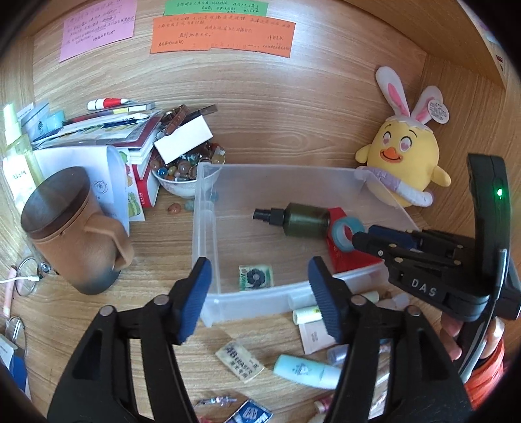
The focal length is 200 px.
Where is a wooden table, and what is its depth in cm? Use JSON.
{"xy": [156, 234], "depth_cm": 23.7}
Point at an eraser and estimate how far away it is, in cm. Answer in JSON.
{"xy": [239, 360], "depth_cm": 13.8}
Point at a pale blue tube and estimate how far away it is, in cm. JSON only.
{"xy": [306, 371], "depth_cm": 13.2}
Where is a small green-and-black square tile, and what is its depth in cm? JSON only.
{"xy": [256, 277], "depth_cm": 19.5}
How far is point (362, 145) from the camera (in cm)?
38.8
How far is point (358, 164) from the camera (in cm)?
42.0
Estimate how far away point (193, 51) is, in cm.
20.8
